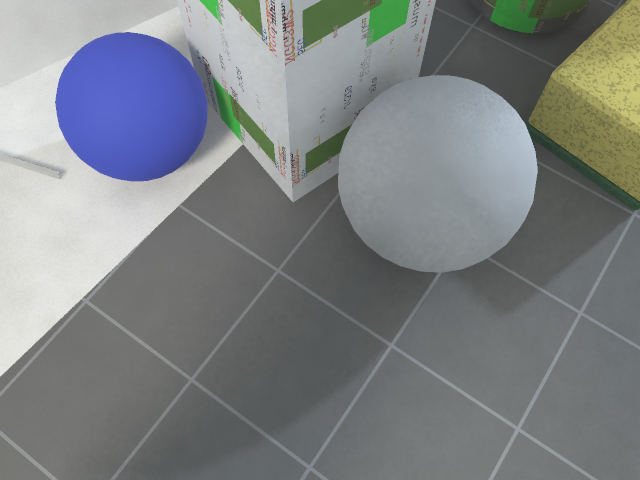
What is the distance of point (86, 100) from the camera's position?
8.56 inches

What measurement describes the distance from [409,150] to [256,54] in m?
0.06

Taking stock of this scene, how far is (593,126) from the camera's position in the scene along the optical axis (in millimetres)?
243

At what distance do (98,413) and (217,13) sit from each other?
0.473 feet

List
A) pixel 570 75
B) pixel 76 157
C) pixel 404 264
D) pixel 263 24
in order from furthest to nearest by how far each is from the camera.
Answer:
1. pixel 76 157
2. pixel 570 75
3. pixel 404 264
4. pixel 263 24

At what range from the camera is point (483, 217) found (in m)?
0.20

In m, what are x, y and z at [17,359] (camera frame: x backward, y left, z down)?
(-0.229, 0.111, 0.044)

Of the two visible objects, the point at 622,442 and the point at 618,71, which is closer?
the point at 622,442

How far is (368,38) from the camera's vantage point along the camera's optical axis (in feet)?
0.66

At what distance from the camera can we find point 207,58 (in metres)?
0.24

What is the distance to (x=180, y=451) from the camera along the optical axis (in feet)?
0.71

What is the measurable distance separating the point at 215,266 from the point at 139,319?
35 mm

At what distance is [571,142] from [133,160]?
17.5 cm

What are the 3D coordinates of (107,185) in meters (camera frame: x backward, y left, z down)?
(-0.262, 0.089, -0.023)

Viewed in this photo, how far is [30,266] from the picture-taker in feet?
0.81

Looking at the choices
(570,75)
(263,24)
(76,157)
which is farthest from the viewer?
(76,157)

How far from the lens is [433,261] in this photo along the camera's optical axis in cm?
20.8

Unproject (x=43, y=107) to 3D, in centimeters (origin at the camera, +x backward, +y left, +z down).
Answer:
(-27.9, 12.4, -5.9)

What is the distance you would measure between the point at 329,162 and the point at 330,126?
0.080ft

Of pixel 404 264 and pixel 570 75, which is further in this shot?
pixel 570 75

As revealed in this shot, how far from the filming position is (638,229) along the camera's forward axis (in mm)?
255

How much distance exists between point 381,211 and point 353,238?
0.05m
